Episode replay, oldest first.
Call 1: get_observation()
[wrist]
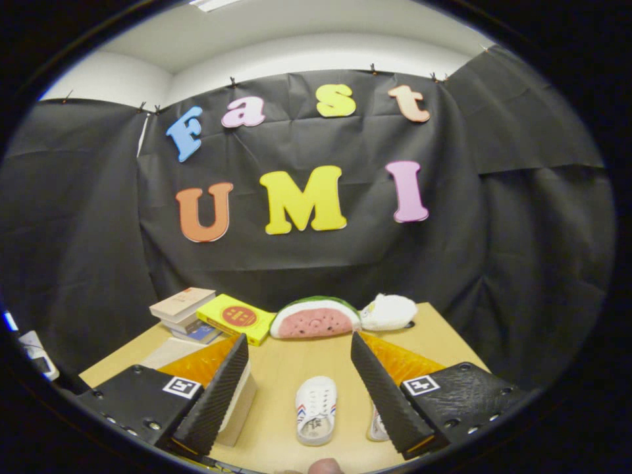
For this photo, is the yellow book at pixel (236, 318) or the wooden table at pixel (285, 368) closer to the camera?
wooden table
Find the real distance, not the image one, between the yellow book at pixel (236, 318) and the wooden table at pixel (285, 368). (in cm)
27.9
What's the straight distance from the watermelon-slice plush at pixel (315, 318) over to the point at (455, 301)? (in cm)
72.7
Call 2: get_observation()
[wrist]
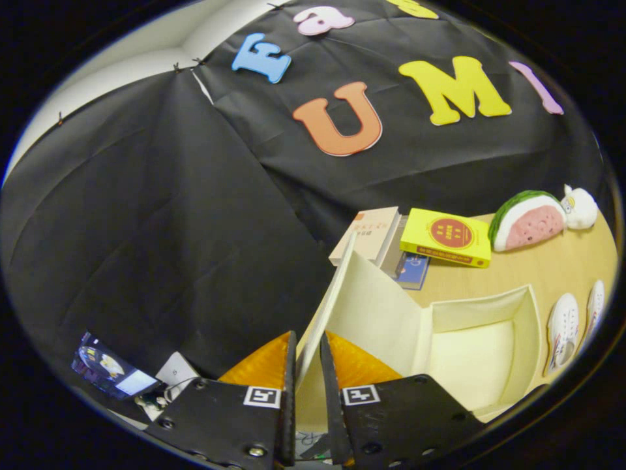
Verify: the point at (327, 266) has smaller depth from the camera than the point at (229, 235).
nope
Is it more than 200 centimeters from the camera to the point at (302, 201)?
nope
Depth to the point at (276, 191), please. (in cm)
95.9
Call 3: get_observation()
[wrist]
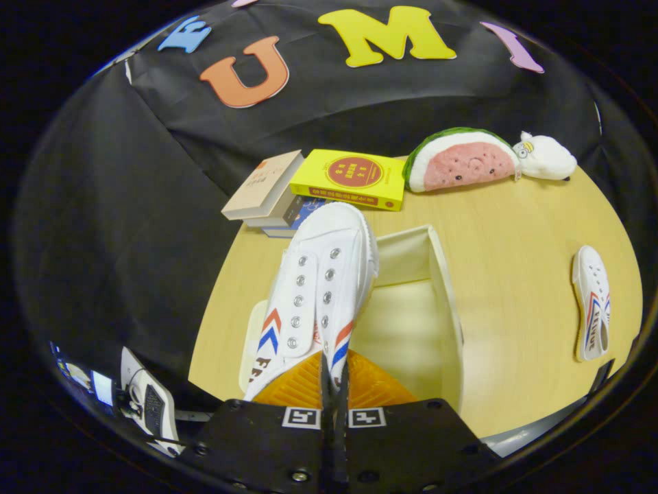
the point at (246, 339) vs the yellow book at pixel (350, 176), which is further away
yellow book at pixel (350, 176)
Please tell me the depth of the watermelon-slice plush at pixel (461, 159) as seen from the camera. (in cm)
37.3
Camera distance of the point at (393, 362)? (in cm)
27.5
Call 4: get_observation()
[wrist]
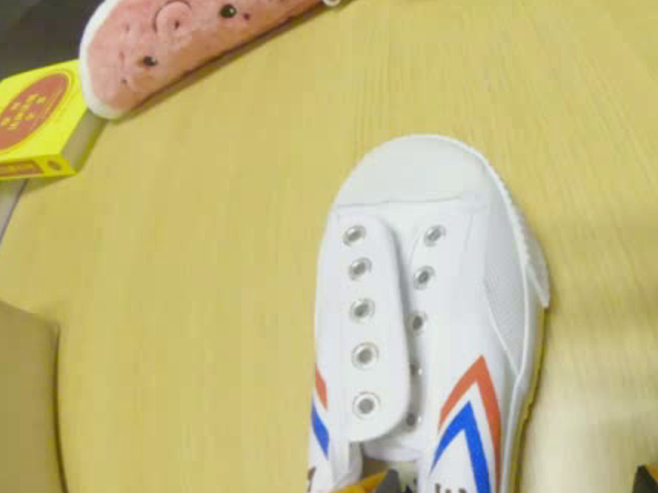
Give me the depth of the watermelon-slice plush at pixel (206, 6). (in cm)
38.4
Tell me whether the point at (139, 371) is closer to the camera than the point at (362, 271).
nope
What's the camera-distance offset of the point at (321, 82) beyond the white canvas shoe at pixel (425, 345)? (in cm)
19.8
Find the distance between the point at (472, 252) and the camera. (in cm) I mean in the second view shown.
43.8
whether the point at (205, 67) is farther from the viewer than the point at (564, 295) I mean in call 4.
yep
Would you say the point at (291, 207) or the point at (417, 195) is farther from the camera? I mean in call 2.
point at (291, 207)
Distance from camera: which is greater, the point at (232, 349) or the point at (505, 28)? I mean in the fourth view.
point at (505, 28)
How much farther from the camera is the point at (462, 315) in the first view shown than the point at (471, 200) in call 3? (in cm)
39.5
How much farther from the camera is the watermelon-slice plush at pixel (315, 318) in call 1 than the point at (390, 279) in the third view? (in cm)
27.9
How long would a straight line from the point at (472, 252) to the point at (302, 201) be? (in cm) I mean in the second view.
77.9
